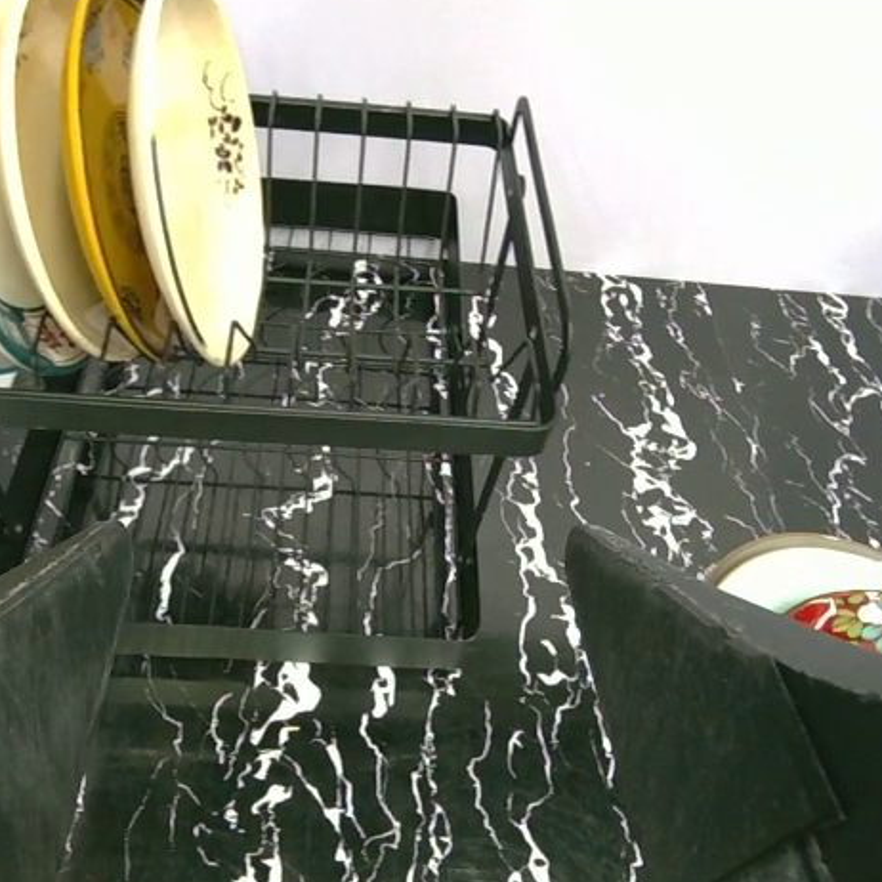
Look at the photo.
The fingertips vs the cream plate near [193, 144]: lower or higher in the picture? Lower.
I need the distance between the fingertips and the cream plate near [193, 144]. About 25 centimetres.
